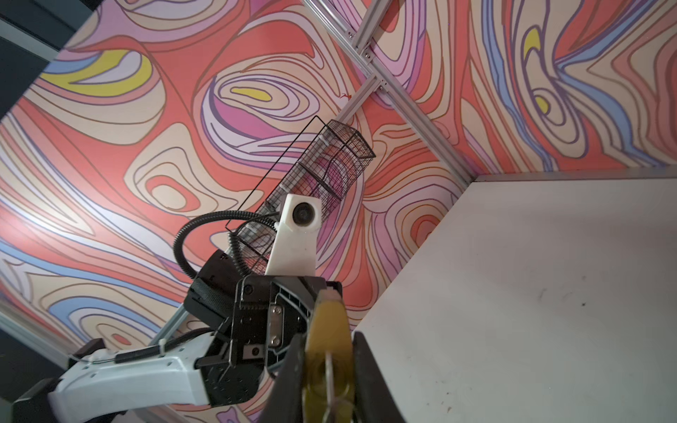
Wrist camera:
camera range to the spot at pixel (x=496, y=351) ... 33.4 centimeters
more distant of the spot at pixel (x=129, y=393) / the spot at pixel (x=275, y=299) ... The spot at pixel (x=129, y=393)
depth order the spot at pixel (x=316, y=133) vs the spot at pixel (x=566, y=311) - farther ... The spot at pixel (x=316, y=133)
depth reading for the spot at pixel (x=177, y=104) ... 58.6 centimeters
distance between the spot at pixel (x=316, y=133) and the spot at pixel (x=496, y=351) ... 55.3 centimeters
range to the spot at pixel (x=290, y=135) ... 62.9 centimeters
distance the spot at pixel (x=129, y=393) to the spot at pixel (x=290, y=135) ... 54.1 centimeters
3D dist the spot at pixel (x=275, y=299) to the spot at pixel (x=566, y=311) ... 37.0 centimeters
